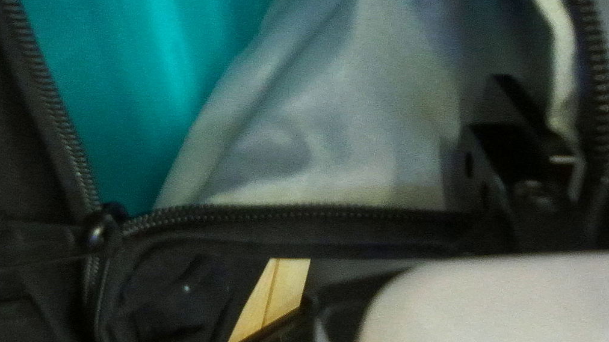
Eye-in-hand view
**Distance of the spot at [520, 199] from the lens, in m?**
0.115 m

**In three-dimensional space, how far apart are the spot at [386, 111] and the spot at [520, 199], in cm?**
5.9 cm

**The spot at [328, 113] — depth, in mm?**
168 mm

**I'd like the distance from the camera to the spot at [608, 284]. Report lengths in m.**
0.079 m

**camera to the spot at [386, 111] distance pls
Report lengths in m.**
0.168 m

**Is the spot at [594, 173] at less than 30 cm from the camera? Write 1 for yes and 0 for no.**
1

